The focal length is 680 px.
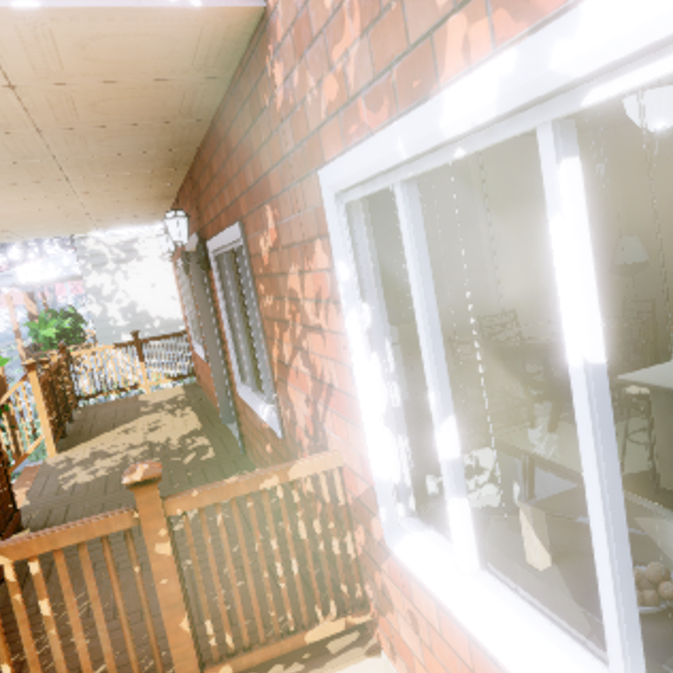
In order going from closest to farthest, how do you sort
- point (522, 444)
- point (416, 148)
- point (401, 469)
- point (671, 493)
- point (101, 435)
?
1. point (416, 148)
2. point (401, 469)
3. point (671, 493)
4. point (522, 444)
5. point (101, 435)

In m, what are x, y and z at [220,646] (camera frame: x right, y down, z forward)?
(-0.54, 1.53, 3.54)

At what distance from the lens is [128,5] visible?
104 inches

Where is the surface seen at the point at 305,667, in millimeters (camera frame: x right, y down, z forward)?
(-115, 1498, 3170)

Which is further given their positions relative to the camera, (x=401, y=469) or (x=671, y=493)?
(x=671, y=493)

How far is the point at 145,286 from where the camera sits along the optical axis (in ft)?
66.5

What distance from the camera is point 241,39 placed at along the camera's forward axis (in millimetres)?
3132

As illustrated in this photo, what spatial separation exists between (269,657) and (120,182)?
5.08 metres

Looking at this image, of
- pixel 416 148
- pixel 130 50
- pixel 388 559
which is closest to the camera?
pixel 416 148

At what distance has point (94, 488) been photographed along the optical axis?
6.99 meters

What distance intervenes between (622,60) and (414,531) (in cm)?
179

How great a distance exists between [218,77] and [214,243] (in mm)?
2218

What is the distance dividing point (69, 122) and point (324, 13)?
2.66 m

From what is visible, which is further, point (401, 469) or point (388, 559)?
point (388, 559)

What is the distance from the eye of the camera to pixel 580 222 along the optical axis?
115 cm

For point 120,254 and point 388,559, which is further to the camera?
point 120,254

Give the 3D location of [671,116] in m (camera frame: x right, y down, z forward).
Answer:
(2.04, -1.34, 3.84)

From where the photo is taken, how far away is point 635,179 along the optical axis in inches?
299

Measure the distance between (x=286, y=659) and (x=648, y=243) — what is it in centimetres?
639

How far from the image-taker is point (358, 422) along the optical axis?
2.72 meters

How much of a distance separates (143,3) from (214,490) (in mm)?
1903

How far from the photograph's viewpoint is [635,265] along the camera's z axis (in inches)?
310

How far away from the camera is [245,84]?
3452mm
